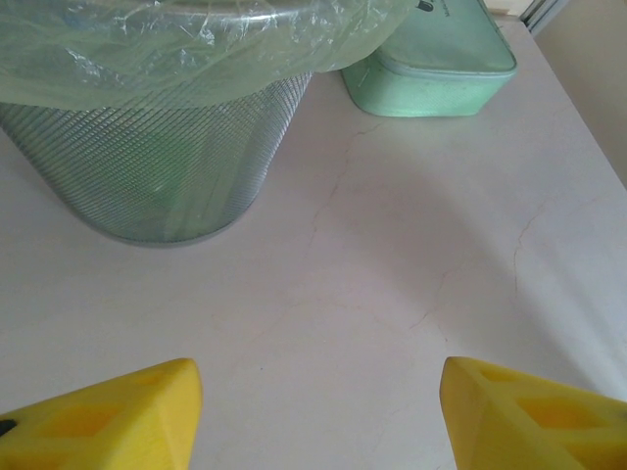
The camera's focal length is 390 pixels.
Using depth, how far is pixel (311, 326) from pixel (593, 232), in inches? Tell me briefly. About 18.1 inches, straight-line.
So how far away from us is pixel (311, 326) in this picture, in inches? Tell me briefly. Close to 15.2 inches.
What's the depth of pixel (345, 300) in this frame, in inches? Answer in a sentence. It's roughly 16.1 inches from the lens.
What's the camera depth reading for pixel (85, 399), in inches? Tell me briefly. 2.8 inches from the camera.
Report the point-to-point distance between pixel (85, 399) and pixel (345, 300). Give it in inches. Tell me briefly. Estimated: 13.7 inches.
